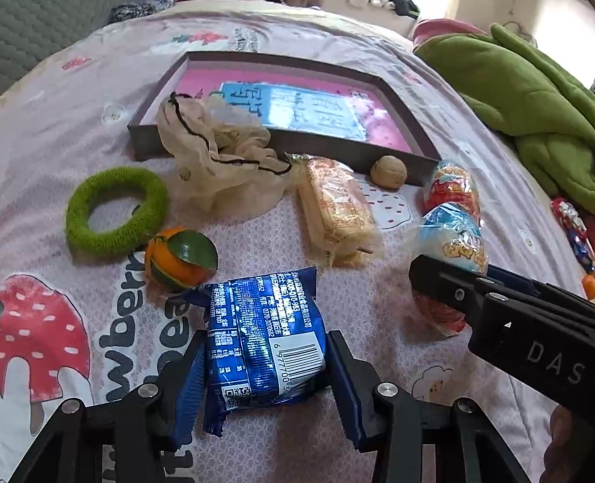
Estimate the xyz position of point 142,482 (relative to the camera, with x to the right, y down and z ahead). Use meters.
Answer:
(-0.032, 0.051, 0.034)

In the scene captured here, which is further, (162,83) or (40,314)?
(162,83)

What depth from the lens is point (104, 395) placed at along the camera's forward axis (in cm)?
9.4

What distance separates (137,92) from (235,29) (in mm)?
386

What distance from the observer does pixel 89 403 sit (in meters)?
0.090

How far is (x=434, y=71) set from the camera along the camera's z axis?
21.30 inches

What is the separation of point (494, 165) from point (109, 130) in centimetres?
52.8

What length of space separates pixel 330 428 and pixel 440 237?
113 millimetres

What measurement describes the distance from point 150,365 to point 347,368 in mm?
93

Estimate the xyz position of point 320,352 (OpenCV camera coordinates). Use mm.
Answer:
(10, 46, 107)

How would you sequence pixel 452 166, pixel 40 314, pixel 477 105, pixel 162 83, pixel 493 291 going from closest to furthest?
pixel 493 291, pixel 40 314, pixel 452 166, pixel 162 83, pixel 477 105

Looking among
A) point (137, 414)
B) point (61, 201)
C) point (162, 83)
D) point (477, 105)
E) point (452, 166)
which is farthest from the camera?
point (477, 105)

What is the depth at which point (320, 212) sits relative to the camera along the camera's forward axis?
162 mm

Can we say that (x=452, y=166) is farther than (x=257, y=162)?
Yes

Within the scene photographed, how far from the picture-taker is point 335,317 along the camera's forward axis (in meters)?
0.146

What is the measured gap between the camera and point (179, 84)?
0.295m

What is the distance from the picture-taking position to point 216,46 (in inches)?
15.78

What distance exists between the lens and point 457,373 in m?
0.142

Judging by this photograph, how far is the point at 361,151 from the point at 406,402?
0.209m

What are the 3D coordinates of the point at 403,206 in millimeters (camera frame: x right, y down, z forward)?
(92, -31, 225)

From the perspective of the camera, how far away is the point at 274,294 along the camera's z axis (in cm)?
11.6

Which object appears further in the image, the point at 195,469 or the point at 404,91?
the point at 404,91

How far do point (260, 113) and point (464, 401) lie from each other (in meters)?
0.296
